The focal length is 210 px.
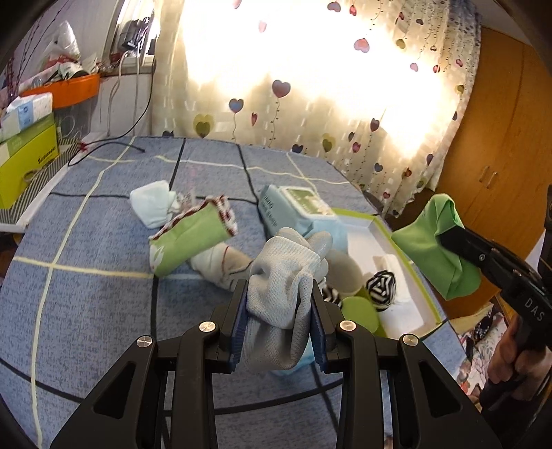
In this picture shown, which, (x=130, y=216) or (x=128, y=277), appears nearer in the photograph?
(x=128, y=277)

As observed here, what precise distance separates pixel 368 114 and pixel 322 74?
299 mm

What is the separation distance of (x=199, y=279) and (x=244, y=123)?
0.54 metres

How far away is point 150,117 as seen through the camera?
0.48m

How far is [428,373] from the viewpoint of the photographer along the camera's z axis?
0.04m

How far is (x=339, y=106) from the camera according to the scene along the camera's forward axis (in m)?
0.67

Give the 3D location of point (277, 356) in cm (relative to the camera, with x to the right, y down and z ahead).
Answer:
(0.1, 6.3, 9.5)

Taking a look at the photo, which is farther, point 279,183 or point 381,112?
point 381,112

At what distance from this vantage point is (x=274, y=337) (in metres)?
0.10

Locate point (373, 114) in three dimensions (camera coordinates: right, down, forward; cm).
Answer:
(43.2, -51.1, 75.2)

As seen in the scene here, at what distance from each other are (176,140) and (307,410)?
25.18 inches

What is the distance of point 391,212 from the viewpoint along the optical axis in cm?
105.5

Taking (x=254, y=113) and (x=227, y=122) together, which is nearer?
(x=227, y=122)

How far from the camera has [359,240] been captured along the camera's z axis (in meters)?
0.41

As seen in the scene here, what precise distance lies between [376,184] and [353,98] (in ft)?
1.62

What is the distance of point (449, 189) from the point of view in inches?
31.55

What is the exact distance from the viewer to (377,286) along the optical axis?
290 mm

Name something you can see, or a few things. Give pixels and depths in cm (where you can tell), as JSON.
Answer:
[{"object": "pale blue sock", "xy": [151, 204], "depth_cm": 25.6}, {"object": "grey glove", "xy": [286, 272], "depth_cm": 10.4}, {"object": "box", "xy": [400, 249]}, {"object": "bed", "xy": [103, 311], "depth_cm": 16.3}]
